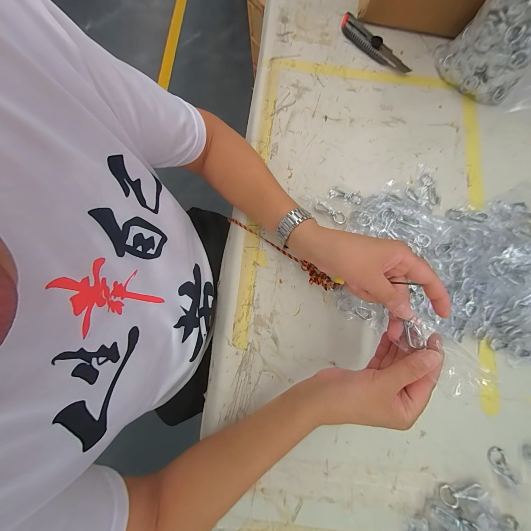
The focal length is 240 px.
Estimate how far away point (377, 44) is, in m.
0.46
